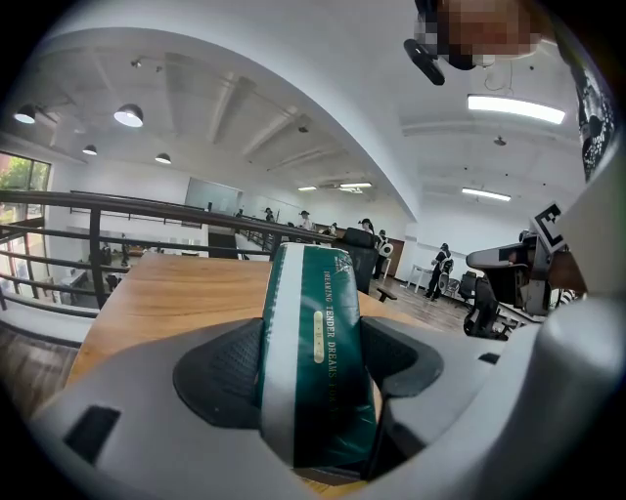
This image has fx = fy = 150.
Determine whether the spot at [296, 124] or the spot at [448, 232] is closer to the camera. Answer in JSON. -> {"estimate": "spot at [296, 124]"}
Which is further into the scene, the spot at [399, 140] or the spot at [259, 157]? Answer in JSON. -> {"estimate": "spot at [259, 157]"}
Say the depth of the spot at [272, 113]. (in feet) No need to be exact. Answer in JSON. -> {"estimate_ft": 9}
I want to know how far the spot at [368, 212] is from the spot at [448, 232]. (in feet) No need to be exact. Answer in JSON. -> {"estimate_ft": 9}
